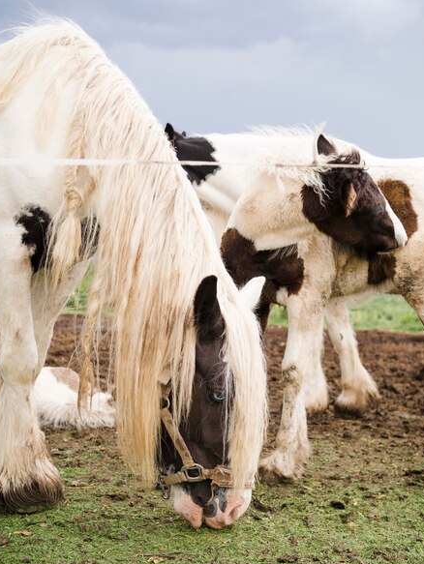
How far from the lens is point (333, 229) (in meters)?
4.53

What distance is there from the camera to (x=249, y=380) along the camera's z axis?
304 cm

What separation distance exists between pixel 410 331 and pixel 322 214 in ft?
26.0

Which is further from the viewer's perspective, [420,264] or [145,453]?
[420,264]

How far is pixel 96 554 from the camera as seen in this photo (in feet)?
10.7

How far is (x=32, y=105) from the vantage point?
144 inches

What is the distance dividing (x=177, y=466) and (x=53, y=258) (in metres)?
1.13

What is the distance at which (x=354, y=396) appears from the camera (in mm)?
6262

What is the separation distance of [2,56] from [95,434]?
2.74 metres

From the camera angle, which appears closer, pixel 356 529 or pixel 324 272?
pixel 356 529

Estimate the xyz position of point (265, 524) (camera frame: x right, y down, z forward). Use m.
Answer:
(0.27, 1.22, 3.71)

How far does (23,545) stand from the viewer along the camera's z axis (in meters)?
3.37

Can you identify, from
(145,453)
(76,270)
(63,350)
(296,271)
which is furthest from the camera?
(63,350)

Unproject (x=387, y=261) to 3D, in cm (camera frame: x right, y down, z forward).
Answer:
(109, -13, 459)

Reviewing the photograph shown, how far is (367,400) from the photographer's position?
20.6 ft

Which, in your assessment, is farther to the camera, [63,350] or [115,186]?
[63,350]

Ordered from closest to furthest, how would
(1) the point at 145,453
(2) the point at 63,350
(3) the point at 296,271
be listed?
(1) the point at 145,453
(3) the point at 296,271
(2) the point at 63,350

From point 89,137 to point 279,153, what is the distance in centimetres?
159

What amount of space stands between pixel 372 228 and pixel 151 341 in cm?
179

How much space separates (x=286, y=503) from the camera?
407cm

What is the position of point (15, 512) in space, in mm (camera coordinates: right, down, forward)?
(-1002, 1178, 3793)

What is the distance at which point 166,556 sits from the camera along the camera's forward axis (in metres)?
3.26

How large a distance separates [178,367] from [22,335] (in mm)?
1005
